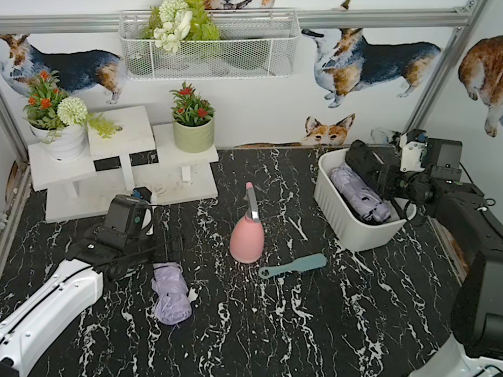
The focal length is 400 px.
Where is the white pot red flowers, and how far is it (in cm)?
(59, 120), 89.7 cm
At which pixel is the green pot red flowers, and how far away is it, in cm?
(193, 118), 92.7 cm
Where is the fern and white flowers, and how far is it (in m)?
(177, 20), 0.807 m
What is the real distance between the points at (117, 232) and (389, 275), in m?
0.69
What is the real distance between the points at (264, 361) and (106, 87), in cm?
79.4
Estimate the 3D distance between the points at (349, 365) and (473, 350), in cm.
37.2
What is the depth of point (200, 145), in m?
1.00
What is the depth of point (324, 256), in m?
1.00
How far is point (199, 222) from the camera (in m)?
1.08
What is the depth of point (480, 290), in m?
0.49
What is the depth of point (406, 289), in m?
0.94
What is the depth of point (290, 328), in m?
0.89
